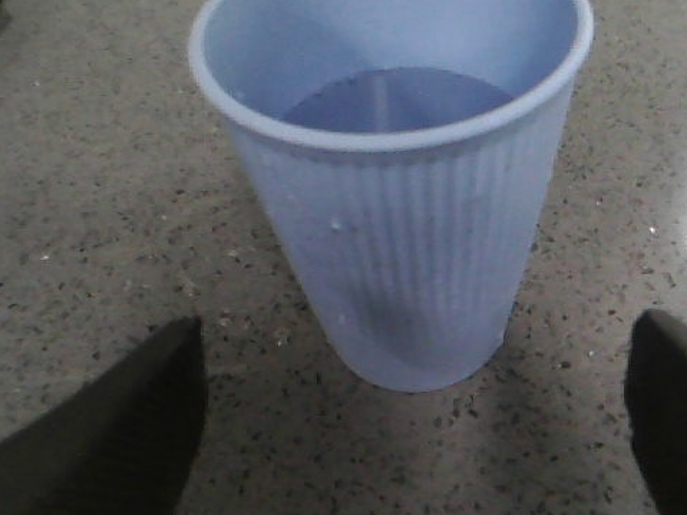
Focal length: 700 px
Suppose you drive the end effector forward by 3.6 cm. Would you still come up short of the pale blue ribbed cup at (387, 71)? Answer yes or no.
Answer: yes
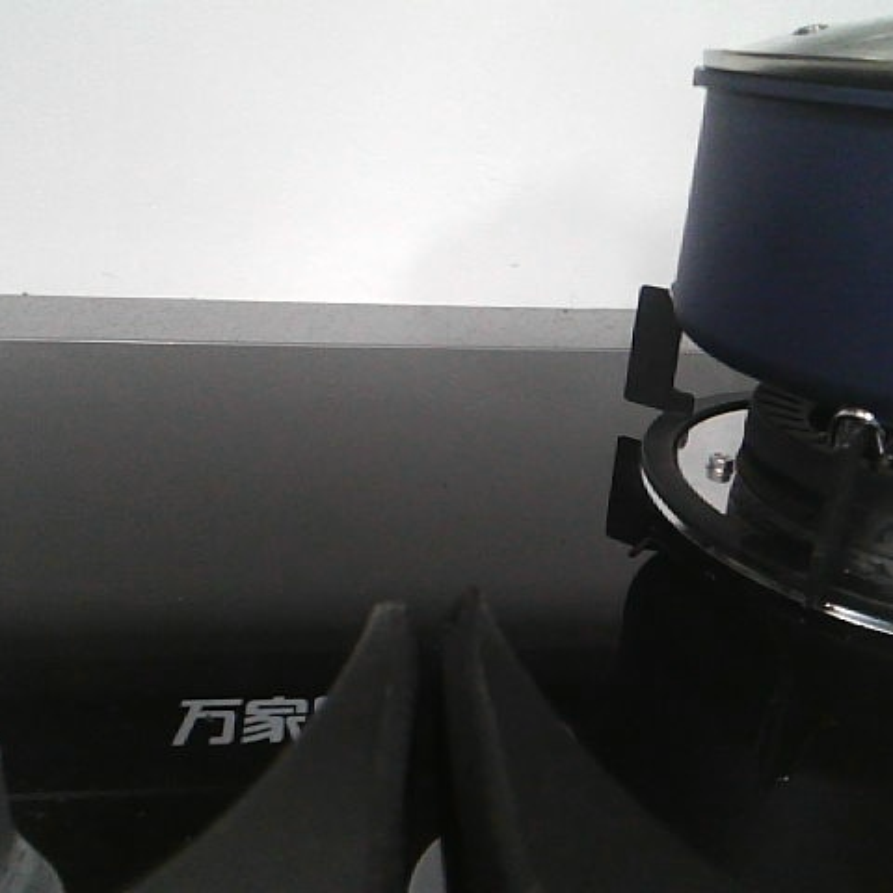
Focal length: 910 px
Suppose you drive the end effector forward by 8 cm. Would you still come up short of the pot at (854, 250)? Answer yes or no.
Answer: yes
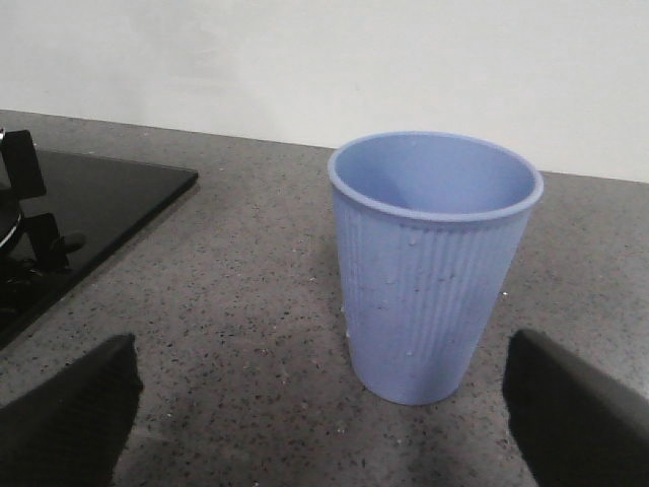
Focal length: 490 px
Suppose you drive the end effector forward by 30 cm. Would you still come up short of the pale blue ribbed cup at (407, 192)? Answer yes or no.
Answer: no
